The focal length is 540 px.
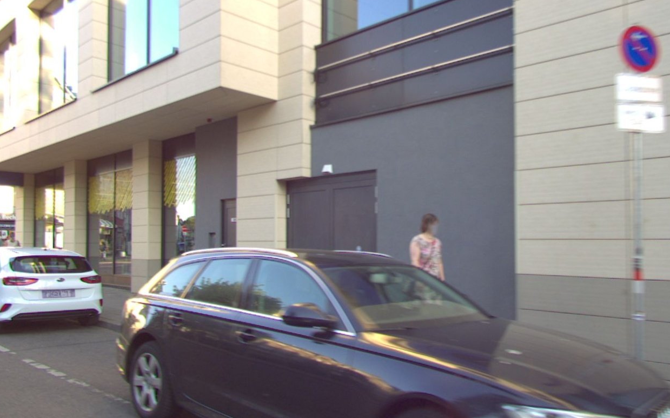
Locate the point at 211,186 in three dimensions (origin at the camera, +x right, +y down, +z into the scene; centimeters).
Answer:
(-267, -48, 1196)

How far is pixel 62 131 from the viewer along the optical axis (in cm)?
1430

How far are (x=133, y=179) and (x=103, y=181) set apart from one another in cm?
194

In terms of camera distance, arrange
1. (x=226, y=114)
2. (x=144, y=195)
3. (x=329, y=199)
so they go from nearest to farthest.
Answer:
(x=329, y=199) < (x=226, y=114) < (x=144, y=195)

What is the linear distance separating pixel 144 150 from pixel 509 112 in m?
10.1

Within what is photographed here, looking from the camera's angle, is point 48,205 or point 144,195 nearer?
point 144,195

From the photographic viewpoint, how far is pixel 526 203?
657 centimetres

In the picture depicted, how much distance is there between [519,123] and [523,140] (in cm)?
22

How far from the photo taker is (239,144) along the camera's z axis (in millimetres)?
10950

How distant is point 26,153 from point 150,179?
4948 mm

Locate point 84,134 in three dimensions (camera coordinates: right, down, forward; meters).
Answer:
(-5.95, -1.73, 13.32)

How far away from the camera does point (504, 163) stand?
7.01 m

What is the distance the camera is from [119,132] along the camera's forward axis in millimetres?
12912

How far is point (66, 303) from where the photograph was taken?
9.50 metres

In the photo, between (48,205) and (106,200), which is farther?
(48,205)

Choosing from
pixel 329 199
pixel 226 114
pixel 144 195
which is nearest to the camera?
pixel 329 199

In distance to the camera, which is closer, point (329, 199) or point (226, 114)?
point (329, 199)

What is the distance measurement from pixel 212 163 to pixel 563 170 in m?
7.91

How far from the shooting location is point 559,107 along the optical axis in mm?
6309

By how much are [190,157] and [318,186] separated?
494 cm

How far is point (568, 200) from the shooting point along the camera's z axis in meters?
6.22

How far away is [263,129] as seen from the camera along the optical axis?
34.0 feet

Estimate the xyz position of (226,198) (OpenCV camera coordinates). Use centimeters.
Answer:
(-228, -21, 1160)
